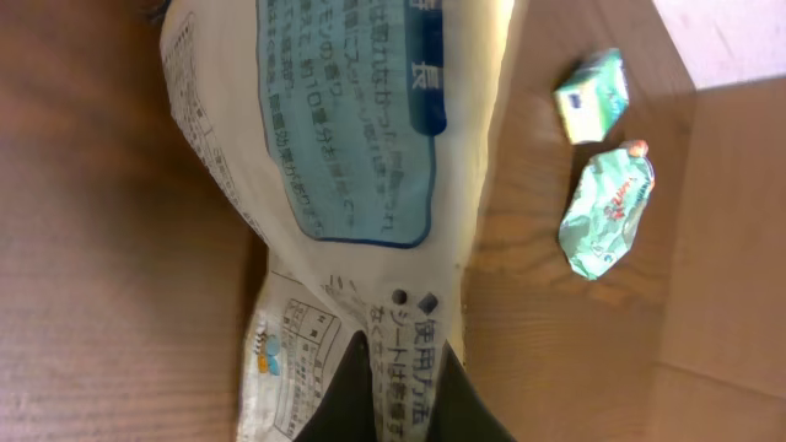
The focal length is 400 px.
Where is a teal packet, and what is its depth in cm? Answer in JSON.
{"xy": [598, 226], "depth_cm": 34.3}
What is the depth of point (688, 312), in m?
0.604
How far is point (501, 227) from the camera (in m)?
0.290
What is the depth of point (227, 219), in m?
0.162
